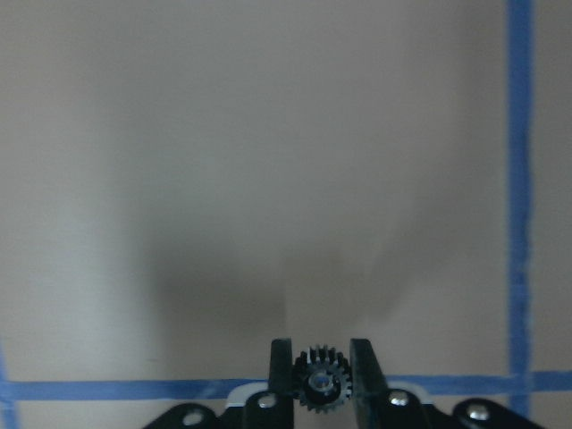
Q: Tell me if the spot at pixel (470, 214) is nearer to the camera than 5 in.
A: No
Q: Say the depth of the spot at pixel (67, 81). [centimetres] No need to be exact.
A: 17 cm
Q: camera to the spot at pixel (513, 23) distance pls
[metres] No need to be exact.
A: 0.16 m
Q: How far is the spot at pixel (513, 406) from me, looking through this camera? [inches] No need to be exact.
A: 7 in
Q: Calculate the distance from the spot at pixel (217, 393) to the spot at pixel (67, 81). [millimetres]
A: 153 mm
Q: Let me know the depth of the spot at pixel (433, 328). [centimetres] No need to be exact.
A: 18 cm
